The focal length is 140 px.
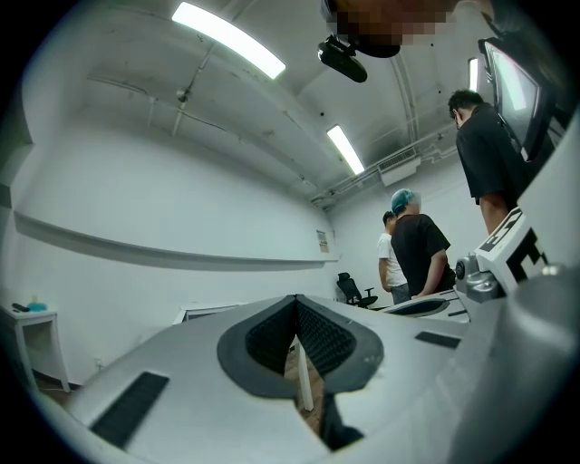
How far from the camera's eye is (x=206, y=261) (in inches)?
51.81

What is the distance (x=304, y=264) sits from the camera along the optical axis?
2501 millimetres

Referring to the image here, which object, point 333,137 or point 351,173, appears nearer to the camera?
point 333,137

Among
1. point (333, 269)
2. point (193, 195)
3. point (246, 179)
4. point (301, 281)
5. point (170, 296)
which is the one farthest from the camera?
point (333, 269)

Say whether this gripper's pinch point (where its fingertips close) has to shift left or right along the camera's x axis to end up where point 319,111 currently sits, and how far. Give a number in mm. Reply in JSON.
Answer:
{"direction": "right", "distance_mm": 408}

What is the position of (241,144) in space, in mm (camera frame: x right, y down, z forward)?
(-723, -1244, 1731)

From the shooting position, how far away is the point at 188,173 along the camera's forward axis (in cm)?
131.4

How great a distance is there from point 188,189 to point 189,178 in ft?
0.550

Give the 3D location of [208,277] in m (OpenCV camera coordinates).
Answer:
(-0.871, 0.505, 1.274)

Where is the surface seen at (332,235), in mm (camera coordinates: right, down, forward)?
(1074, 135, 3513)

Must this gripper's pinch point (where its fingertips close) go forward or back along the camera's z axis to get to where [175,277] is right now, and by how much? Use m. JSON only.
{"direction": "forward", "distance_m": 0.918}

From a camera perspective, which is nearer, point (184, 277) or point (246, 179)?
point (184, 277)

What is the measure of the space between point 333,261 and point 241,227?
2.446m

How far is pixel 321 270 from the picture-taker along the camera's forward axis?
9.342 ft

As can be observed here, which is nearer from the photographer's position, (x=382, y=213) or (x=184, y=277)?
(x=184, y=277)

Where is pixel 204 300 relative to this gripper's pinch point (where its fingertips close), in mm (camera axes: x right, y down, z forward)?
(-885, 658, 1043)

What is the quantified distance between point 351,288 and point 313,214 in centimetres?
187.8

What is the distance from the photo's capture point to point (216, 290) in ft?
4.204

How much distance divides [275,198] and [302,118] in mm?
1340

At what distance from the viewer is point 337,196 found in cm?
358.8

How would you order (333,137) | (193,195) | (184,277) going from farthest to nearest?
1. (333,137)
2. (193,195)
3. (184,277)

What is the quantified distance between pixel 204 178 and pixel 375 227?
3.396 metres

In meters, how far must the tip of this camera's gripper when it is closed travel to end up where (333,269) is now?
3.393

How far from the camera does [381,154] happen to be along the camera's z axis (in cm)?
245.3

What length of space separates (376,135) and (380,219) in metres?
1.801

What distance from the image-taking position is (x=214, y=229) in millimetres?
1379

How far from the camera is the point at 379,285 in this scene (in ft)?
8.614
